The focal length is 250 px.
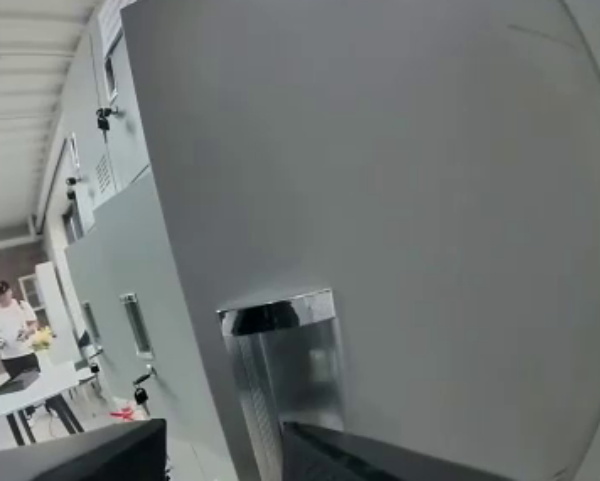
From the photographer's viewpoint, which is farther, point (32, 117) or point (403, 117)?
point (32, 117)

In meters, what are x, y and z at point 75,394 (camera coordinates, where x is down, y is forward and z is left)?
(1.891, 2.005, 2.803)

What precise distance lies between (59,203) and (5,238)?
4.746 feet

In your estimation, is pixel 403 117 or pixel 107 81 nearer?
pixel 403 117

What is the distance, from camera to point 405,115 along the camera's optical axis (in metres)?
0.15

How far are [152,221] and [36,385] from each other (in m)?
1.89

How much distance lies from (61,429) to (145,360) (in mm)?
2729

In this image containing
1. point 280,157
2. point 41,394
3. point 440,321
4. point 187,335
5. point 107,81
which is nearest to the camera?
point 440,321

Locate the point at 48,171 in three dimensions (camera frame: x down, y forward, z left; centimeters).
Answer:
(-95.5, 196.6, 264.4)

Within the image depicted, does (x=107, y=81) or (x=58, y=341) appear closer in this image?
(x=107, y=81)

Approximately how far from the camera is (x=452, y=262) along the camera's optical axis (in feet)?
0.48

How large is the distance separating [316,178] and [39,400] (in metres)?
1.85

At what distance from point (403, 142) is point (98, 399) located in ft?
11.38

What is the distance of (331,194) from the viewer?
0.17 meters

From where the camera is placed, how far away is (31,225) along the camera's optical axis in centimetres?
279.1

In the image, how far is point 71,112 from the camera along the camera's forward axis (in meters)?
0.49

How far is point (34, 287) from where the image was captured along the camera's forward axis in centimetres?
277.7

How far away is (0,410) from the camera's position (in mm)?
575

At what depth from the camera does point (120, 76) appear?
34.5cm

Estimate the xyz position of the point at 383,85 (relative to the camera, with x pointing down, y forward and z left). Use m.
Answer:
(-0.092, 0.152, -0.053)

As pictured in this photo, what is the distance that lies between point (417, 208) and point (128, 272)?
35.5 centimetres

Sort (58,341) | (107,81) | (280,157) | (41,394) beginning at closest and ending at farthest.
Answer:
(280,157) → (107,81) → (41,394) → (58,341)

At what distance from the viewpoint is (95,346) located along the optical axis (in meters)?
0.46
